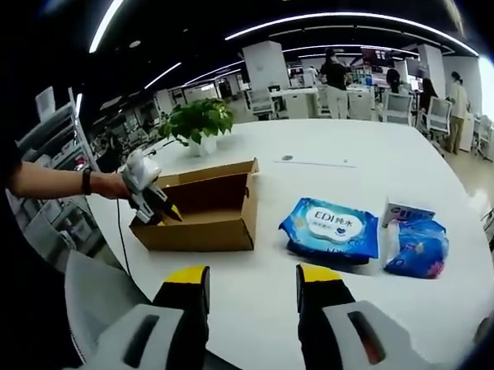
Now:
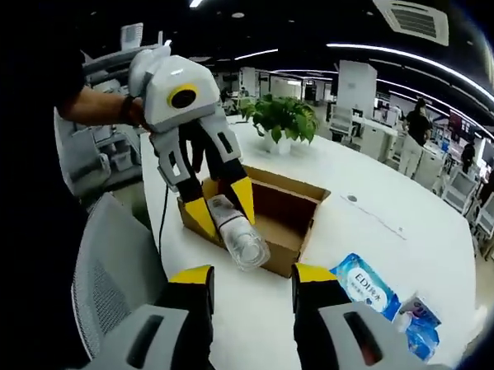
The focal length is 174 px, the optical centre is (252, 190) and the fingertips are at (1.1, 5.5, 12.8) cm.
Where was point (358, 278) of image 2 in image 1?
[318, 215]
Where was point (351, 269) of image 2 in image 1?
[307, 212]
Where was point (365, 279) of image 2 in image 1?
[326, 214]
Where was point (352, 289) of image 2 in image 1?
[316, 227]
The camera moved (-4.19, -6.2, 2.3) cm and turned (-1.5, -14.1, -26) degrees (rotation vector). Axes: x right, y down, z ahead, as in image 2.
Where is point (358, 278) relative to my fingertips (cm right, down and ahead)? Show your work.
Match in image 1: (318, 215)
Lens distortion: too large to triangulate
Depth ≈ 25.4 cm
Right of the camera ≈ 20.0 cm
Down from the camera ≈ 16.6 cm
From the fingertips = (right, down, depth) - fingertips = (20.0, 16.6, 25.4) - (1.1, 5.5, 12.8) = (18.9, 11.1, 12.6) cm
If I closed now, would that point be between the fingertips? no
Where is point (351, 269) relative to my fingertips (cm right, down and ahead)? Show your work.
Match in image 1: (307, 212)
Lens distortion: too large to triangulate
Depth ≈ 27.3 cm
Right of the camera ≈ 19.3 cm
Down from the camera ≈ 15.4 cm
From the fingertips = (right, down, depth) - fingertips = (19.3, 15.4, 27.3) - (1.1, 5.5, 12.8) = (18.2, 9.9, 14.5) cm
If I closed now, would that point be between the fingertips? no
